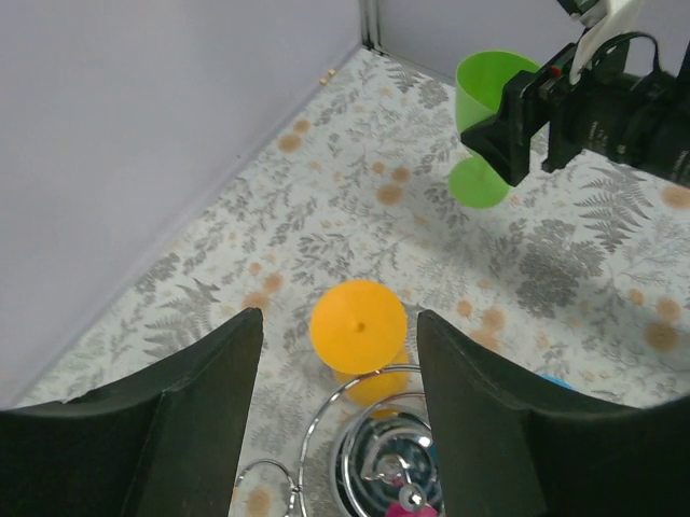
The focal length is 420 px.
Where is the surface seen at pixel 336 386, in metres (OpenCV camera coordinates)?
(-0.014, 0.158, 0.542)

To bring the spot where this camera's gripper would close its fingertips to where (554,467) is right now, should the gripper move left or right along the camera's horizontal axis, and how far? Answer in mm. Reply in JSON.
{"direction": "right", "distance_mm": 32}

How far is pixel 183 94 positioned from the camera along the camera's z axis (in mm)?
562

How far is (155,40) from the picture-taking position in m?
0.492

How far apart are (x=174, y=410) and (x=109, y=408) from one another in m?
0.014

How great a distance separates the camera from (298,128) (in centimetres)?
73.1

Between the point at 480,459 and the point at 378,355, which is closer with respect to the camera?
the point at 480,459

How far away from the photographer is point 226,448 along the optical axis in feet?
0.359

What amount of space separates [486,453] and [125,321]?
0.645 meters

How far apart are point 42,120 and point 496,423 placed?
1.763 feet

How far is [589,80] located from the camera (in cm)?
29.1

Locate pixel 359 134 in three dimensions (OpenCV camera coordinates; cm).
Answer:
(2.0, -22.1, 71.0)

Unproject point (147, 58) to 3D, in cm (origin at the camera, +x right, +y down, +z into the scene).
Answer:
(-24.0, -24.6, 49.6)

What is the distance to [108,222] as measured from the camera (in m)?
0.573

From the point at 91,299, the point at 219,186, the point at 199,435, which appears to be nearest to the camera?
the point at 199,435

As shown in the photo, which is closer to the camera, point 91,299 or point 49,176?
point 49,176

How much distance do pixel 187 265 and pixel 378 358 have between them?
17.10 inches

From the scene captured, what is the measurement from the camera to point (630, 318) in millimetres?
534

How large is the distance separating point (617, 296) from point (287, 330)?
443mm

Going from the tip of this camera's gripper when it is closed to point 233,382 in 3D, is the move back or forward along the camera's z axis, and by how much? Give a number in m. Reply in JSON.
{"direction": "back", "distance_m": 0.035}

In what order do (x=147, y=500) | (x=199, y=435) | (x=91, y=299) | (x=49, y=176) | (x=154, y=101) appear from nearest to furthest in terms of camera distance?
(x=147, y=500), (x=199, y=435), (x=49, y=176), (x=154, y=101), (x=91, y=299)

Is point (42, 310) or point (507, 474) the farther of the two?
point (42, 310)

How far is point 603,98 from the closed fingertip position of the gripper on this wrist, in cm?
26.6

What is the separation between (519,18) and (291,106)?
38.9cm

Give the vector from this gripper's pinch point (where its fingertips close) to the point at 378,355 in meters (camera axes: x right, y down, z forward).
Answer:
(0.027, 0.049, 0.162)

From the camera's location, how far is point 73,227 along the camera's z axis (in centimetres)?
53.4

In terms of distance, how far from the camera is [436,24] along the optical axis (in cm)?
71.9
